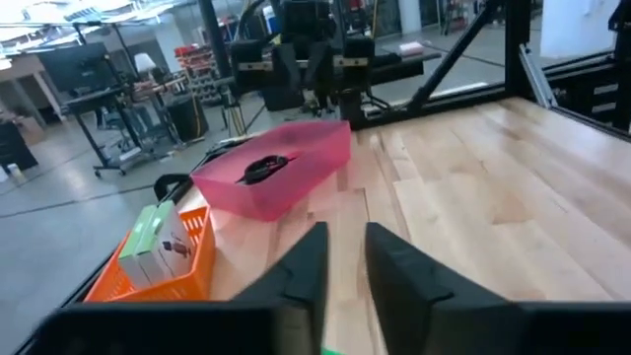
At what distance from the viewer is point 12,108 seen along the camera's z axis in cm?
375.0

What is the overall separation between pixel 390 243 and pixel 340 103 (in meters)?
0.65

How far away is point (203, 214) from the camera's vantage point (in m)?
0.43

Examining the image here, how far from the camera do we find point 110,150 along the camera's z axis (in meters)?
3.65

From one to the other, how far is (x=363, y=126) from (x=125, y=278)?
516mm

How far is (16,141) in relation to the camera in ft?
12.27

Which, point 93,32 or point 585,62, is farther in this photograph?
point 93,32

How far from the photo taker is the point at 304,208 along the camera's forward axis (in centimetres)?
44.6

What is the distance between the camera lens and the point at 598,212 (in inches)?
11.69

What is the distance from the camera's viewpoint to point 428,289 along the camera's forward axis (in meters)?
0.06

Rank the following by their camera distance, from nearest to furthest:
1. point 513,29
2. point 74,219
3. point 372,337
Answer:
point 372,337 → point 513,29 → point 74,219

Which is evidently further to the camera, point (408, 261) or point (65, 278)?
point (65, 278)

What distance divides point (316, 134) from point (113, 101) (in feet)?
11.31

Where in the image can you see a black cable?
(264, 168)

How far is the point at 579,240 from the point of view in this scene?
0.28 meters

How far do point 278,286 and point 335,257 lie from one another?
28.4cm

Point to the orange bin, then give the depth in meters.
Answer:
(201, 260), 0.348 meters

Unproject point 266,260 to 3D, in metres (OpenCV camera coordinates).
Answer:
(-0.060, 0.094, 0.368)

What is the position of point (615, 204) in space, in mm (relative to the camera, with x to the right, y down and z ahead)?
(283, 24, 301)
